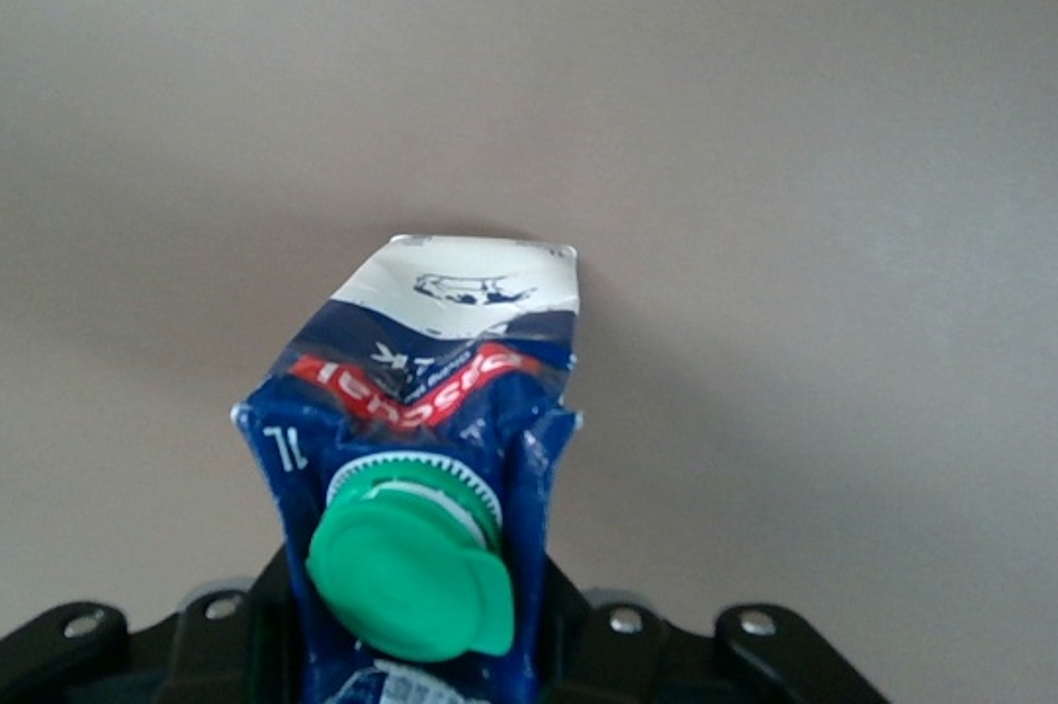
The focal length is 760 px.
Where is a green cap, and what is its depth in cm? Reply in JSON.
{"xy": [403, 566], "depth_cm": 12.5}
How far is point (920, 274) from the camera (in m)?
0.316
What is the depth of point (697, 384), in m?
0.329
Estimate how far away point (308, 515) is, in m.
0.140
